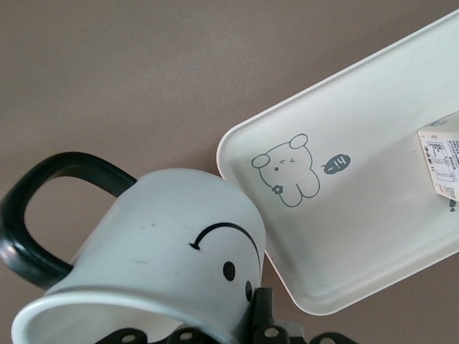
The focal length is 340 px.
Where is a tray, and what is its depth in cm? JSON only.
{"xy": [329, 164], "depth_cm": 33.2}
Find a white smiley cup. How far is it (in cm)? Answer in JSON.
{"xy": [170, 259], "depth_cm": 12.6}
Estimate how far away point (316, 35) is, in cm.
30.8
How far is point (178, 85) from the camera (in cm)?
31.0
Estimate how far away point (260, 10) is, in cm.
30.1
